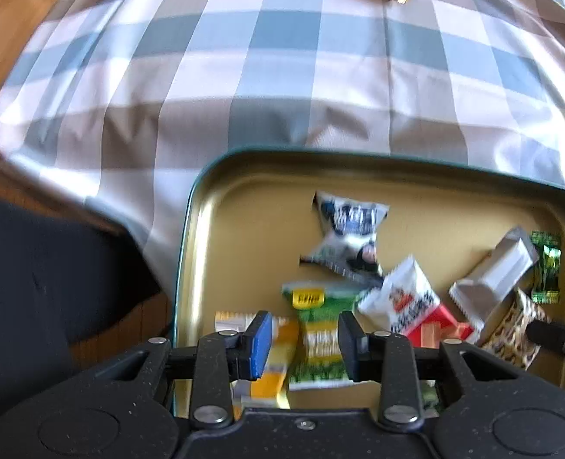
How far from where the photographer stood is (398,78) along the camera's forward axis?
248 millimetres

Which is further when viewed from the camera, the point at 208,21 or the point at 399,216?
the point at 208,21

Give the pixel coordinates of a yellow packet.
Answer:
(278, 351)

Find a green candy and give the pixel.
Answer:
[546,267]

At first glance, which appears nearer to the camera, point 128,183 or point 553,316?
point 553,316

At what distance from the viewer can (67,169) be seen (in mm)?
263

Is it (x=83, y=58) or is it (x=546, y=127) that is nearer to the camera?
(x=546, y=127)

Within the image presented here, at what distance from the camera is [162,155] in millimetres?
254

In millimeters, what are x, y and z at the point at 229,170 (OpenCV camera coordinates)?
(-35, -39, 212)

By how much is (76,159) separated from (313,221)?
0.235 metres

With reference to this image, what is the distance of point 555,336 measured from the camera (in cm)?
12.9

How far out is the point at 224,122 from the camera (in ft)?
0.808

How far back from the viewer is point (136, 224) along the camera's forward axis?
0.240m

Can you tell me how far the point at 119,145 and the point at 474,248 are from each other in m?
0.304

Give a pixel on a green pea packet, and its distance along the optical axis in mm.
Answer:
(319, 343), 175 mm

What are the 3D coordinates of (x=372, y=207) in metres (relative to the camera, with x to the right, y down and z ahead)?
(0.056, -0.014, 0.195)

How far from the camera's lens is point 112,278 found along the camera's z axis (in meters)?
0.224

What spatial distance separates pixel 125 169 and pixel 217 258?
5.04 inches

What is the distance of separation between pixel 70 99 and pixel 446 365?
0.381 meters

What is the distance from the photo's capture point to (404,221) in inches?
8.33
